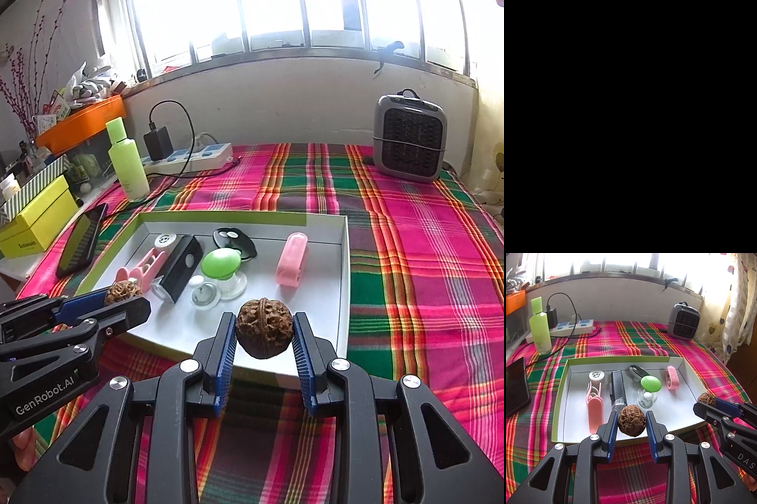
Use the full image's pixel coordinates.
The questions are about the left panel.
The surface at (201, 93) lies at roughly 49.7cm from the camera.
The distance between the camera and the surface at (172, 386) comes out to 6.6cm.
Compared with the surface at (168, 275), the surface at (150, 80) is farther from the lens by 28.9cm.
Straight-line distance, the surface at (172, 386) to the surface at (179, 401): 0.7cm.
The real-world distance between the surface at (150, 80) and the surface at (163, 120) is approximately 13.1cm.
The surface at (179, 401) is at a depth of 6.0cm.
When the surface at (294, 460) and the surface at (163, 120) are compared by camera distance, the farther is the surface at (163, 120).
